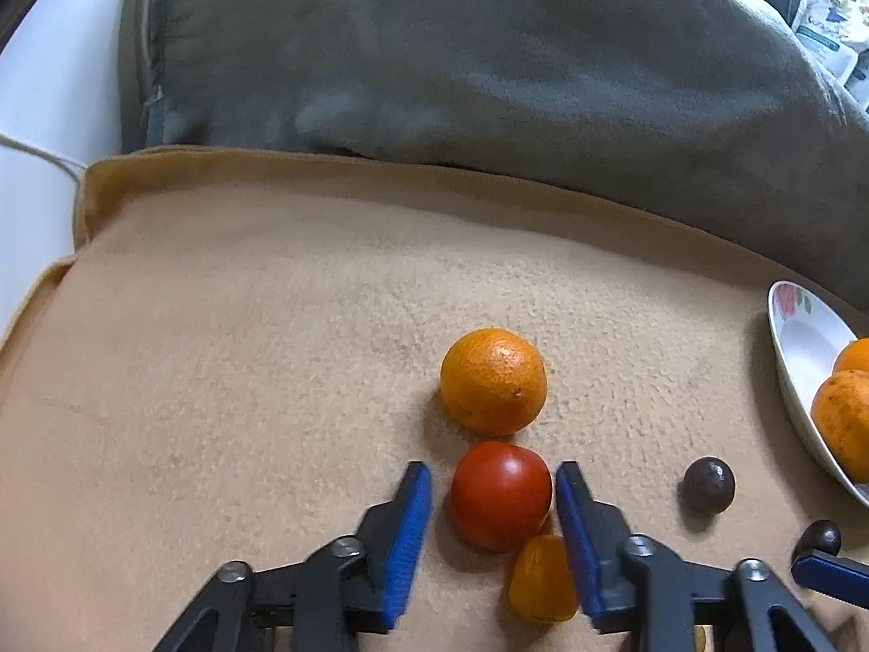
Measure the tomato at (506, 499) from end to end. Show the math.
Physical size ≈ 3.0 cm
Edges: (451, 483), (549, 512)
Apparent size = √((549 - 451)² + (512 - 483)²) = 102 px
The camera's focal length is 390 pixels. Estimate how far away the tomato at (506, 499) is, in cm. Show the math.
Distance from the camera = focal length × physical size / apparent size = 390 × 3.0 / 102 = 11.5 cm
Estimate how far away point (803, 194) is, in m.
0.197
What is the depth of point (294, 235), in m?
0.166
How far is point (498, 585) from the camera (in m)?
0.108
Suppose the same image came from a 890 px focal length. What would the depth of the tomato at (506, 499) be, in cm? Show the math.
Distance from the camera = focal length × physical size / apparent size = 890 × 3.0 / 102 = 26.2 cm
